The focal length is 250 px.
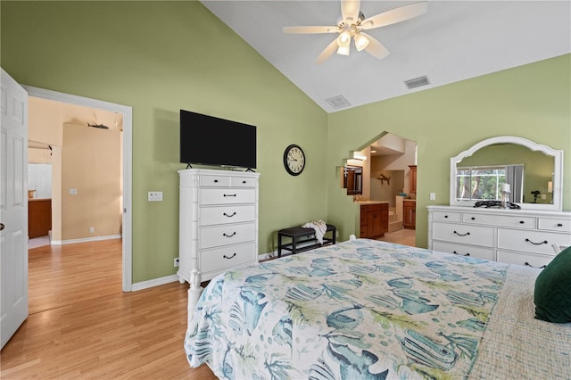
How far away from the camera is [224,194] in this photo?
3121 millimetres

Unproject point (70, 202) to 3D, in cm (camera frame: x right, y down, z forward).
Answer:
(-451, 27, 530)

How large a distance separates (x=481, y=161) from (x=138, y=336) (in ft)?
14.9

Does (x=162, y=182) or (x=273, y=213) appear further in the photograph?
(x=273, y=213)

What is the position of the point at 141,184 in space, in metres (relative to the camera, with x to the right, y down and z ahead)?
(-1.70, -0.07, 2.98)

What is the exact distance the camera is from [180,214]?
3221 mm

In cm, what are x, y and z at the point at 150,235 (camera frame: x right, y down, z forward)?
(-163, 54, 306)

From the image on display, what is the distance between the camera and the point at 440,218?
356 cm

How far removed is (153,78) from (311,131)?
113 inches

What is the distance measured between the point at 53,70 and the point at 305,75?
331cm

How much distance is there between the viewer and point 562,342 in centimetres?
89

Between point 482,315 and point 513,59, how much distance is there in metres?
3.68

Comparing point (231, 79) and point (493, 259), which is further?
point (231, 79)

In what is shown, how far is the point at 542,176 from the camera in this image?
3.19 metres

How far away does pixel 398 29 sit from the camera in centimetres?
306

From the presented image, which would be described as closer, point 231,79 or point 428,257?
point 428,257

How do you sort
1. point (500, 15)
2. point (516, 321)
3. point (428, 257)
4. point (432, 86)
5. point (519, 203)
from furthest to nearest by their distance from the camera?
point (432, 86) > point (519, 203) > point (500, 15) > point (428, 257) > point (516, 321)

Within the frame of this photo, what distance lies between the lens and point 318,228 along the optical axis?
4.45 metres

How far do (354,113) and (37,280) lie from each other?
17.8ft

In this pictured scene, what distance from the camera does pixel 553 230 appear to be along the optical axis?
280 cm

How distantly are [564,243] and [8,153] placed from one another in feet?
17.4

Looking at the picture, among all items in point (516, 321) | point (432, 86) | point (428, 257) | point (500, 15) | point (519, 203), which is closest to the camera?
point (516, 321)

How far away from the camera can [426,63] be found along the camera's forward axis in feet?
11.6
